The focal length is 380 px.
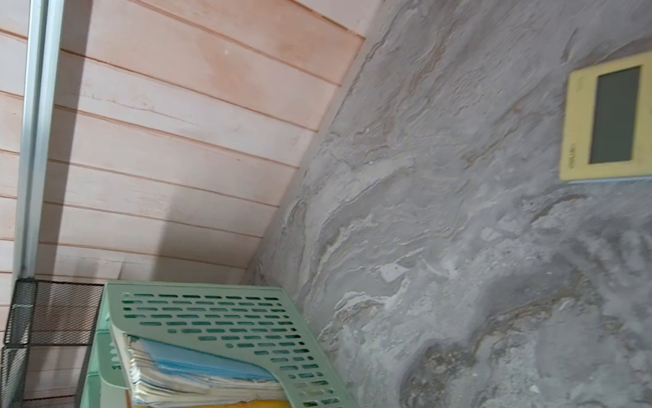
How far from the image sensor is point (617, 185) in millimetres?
317

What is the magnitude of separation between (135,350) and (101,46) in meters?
0.327

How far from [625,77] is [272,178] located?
1.425 ft

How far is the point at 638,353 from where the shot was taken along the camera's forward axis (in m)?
0.290

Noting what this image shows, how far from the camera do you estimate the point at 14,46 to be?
373mm

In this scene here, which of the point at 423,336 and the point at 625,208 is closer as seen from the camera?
the point at 625,208

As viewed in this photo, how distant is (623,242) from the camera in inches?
12.11

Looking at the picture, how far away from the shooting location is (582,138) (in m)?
0.326

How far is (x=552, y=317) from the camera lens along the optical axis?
1.075 ft

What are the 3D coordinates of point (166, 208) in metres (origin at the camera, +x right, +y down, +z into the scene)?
(-0.262, 0.006, 0.574)

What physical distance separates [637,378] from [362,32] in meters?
0.448

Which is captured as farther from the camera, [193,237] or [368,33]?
[193,237]

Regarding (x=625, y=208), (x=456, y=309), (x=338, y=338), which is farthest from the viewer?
(x=338, y=338)

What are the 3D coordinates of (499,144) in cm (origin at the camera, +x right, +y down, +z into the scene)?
(14.9, -4.7, 38.4)

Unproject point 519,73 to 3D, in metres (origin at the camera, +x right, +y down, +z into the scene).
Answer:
(0.163, -0.104, 0.384)

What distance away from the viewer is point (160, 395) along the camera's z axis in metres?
0.322

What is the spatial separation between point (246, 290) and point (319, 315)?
4.55 inches

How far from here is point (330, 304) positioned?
0.504 meters

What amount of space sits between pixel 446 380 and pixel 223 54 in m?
0.432

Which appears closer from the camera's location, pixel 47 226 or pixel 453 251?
pixel 453 251

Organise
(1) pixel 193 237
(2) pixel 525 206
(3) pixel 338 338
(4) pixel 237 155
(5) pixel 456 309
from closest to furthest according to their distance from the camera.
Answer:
(2) pixel 525 206
(5) pixel 456 309
(3) pixel 338 338
(4) pixel 237 155
(1) pixel 193 237

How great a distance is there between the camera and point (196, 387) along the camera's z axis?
34.9cm

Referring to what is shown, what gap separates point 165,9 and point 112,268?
398 mm
